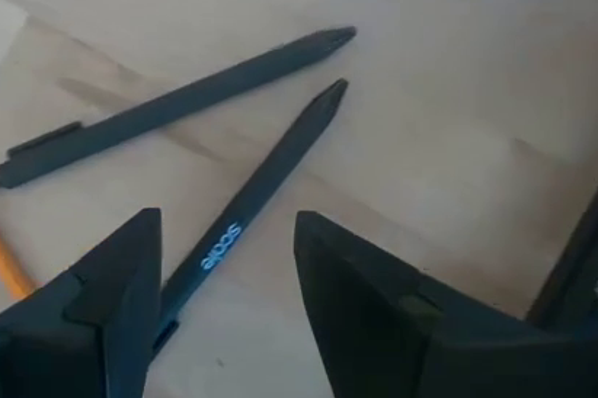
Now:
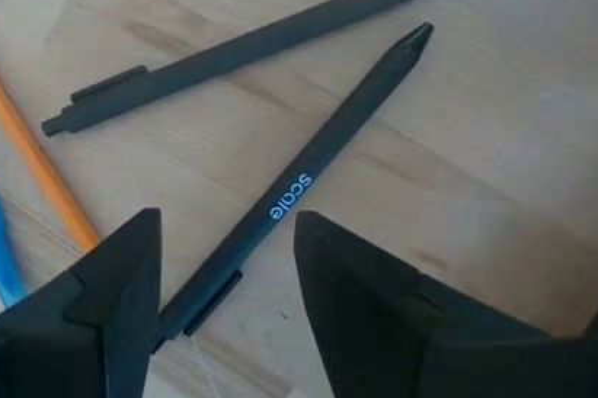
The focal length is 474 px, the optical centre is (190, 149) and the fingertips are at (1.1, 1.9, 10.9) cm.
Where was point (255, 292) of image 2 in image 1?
[190, 342]
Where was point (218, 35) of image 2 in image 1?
[152, 90]
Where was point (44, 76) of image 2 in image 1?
out of view
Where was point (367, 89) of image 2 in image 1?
[292, 139]
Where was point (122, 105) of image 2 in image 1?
[60, 159]
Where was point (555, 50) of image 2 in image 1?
[456, 103]
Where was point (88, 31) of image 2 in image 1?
[23, 87]
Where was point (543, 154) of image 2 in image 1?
[451, 198]
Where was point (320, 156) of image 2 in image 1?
[249, 206]
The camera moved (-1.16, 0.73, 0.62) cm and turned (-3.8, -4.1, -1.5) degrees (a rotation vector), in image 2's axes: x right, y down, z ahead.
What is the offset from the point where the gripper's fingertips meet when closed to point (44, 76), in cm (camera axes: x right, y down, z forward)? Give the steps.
In image 1: out of view, so can't triangulate
Depth by eye ≈ 17.8 cm
Right of the camera = (x - centre x) · depth / focal length = (44 - 190) · 17.8 / 474 = -5.5 cm
Down from the camera = (y - centre y) · depth / focal length = (76 - 149) · 17.8 / 474 = -2.7 cm
From the fingertips = (right, down, depth) - fingertips = (-5.5, -2.7, 17.8) - (1.1, 1.9, 10.9) = (-6.6, -4.6, 6.9) cm
Is that point where the fingertips would close? no
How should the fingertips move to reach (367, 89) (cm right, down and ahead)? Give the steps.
In image 1: (292, 139)
Lens distortion: small
With the camera's turn undone = (292, 139) rotated by (3.8, 4.1, 1.5) degrees = (329, 110)
Parallax in x = 329 - 367 = -38 px
Pixels from centre = 329 - 190 = 139 px
Depth = (focal length · move right - pixels from centre · move ahead) / parallax = (474 · (-1.16) - 139 · 0.62) / (-38) = (-549.84 - 86.18) / (-38) = -636.02 / (-38) = 16.7 cm
Right of the camera = (x - centre x) · depth / focal length = (367 - 190) · 16.7 / 474 = 6.2 cm
Down from the camera = (y - centre y) · depth / focal length = (89 - 149) · 16.7 / 474 = -2.1 cm
From the fingertips = (right, down, depth) - fingertips = (6.2, -2.1, 16.7) - (1.1, 1.9, 10.9) = (5.1, -4.0, 5.8) cm
Is that point where the fingertips would close? no
